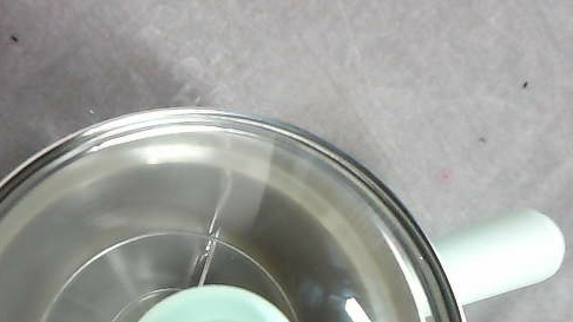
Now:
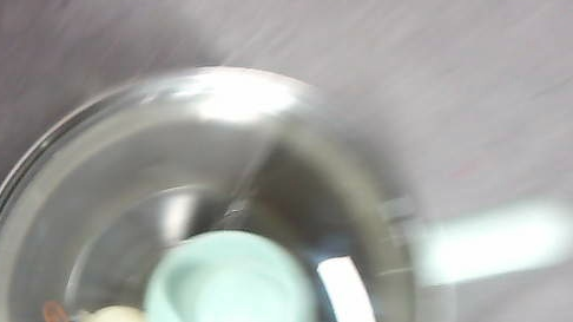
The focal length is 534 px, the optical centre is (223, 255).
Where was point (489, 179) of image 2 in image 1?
[470, 183]
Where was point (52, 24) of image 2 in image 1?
[2, 62]
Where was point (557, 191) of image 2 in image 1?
[540, 188]
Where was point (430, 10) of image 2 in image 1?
[394, 14]
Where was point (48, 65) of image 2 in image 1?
[1, 105]
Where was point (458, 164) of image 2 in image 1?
[436, 170]
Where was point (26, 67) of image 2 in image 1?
out of view
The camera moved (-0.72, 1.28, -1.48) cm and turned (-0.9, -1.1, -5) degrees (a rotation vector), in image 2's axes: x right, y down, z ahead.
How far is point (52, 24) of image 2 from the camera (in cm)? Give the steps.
Match in image 1: (2, 62)
Lens distortion: small
Without the rotation = (2, 62) rotated by (0.9, 1.1, 5) degrees = (31, 36)
Parallax in x = 31 - 52 = -21 px
Pixels from centre = 31 - 223 = -192 px
Depth = (focal length · move right - pixels from centre · move ahead) / parallax = (534 · (-0.72) - (-192) · (-1.48)) / (-21) = (-384.48 - 284.16) / (-21) = -668.64 / (-21) = 31.8 cm
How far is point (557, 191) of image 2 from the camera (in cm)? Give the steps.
Match in image 1: (540, 188)
Lens distortion: small
Without the rotation = (540, 188) rotated by (0.9, 1.1, 5) degrees = (560, 207)
Parallax in y = 207 - 191 = 16 px
Pixels from centre = 207 - 255 = -48 px
Depth = (focal length · move down - pixels from centre · move ahead) / parallax = (534 · 1.28 - (-48) · (-1.48)) / 16 = (683.52 - 71.04) / 16 = 612.48 / 16 = 38.3 cm
